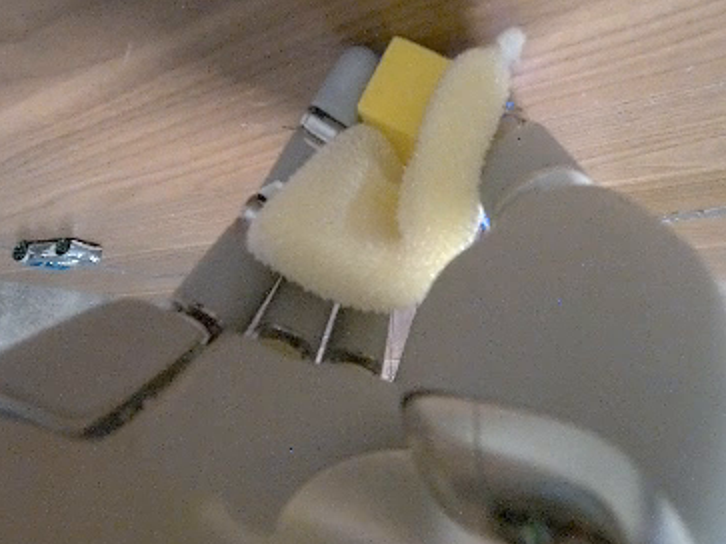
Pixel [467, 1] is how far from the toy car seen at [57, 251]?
15.0 inches
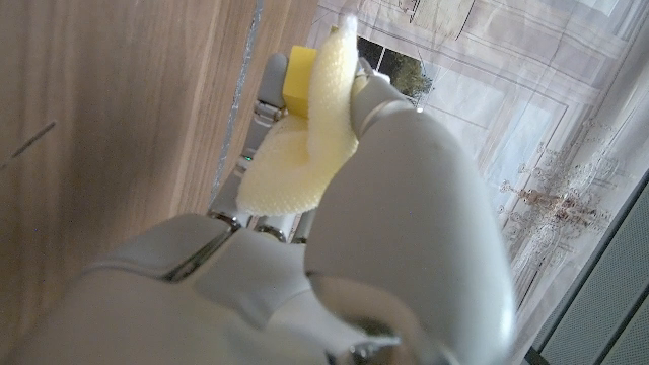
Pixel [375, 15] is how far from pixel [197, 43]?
17.2 inches
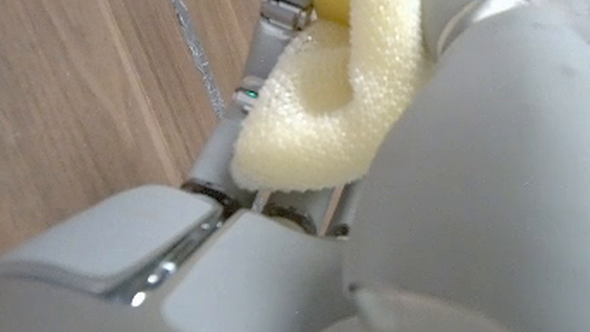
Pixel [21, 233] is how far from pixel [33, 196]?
0.6 inches
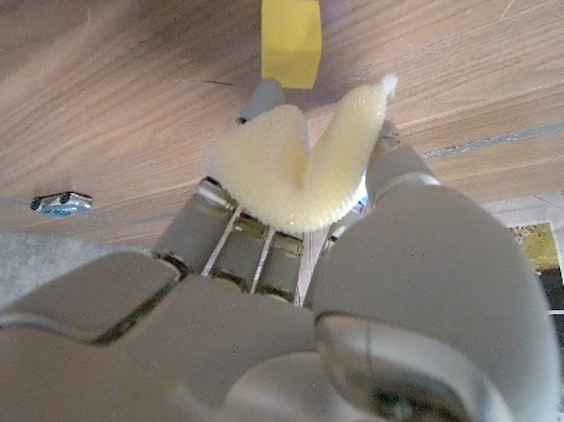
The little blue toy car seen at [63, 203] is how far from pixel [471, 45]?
17.2 inches
